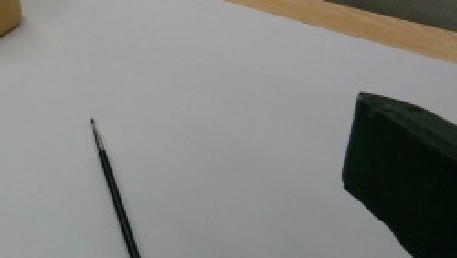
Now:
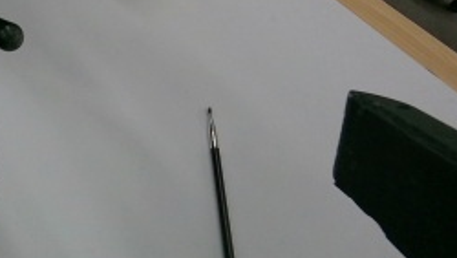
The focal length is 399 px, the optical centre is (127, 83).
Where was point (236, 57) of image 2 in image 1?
[113, 69]
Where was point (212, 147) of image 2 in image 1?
[99, 151]
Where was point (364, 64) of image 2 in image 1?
[236, 35]
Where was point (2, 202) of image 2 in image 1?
out of view
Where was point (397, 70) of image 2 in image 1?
[268, 29]
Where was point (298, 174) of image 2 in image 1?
[191, 147]
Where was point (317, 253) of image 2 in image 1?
[223, 211]
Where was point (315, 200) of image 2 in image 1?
[212, 164]
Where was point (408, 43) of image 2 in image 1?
[280, 7]
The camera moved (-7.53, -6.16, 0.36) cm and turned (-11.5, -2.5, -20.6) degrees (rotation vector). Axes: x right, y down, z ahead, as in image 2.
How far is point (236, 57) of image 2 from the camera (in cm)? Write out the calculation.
In image 1: (113, 69)
Lens distortion: small
Without the rotation = (113, 69) rotated by (11.5, 2.5, 20.6) degrees = (150, -12)
Disparity in x = 150 − 236 = -86 px
Pixels from centre = 150 − 127 = 23 px
Depth = (focal length × move right − pixels from centre × move ahead) ÷ disparity = (399 × (-7.53) − 23 × 0.36) ÷ (-86) = (-3004.47 − 8.28) ÷ (-86) = -3012.75 ÷ (-86) = 35.0 cm
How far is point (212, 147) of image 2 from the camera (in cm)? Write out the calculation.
In image 1: (99, 151)
Lens distortion: small
Without the rotation = (99, 151) rotated by (11.5, 2.5, 20.6) degrees = (109, 61)
Disparity in x = 109 − 212 = -103 px
Pixels from centre = 109 − 127 = -18 px
Depth = (focal length × move right − pixels from centre × move ahead) ÷ disparity = (399 × (-7.53) − (-18) × 0.36) ÷ (-103) = (-3004.47 − (-6.48)) ÷ (-103) = -2997.99 ÷ (-103) = 29.1 cm
